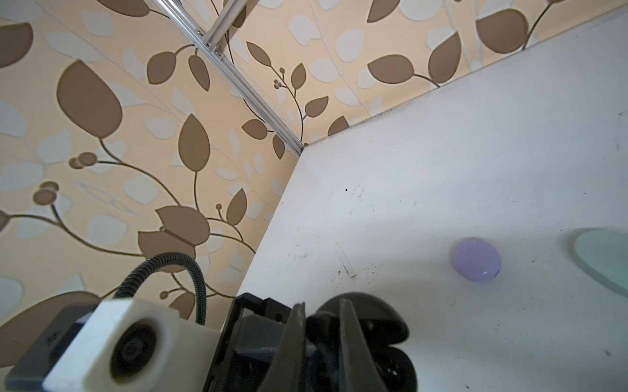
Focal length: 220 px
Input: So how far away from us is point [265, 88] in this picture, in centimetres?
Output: Estimated at 73.6 centimetres.
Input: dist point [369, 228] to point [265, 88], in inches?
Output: 22.6 inches
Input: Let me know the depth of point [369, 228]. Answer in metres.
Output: Its depth is about 0.417 metres.
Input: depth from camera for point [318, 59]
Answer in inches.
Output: 23.8 inches from the camera.
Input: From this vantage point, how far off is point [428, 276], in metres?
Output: Maybe 0.304 metres.
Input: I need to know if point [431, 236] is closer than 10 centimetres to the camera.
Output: No.
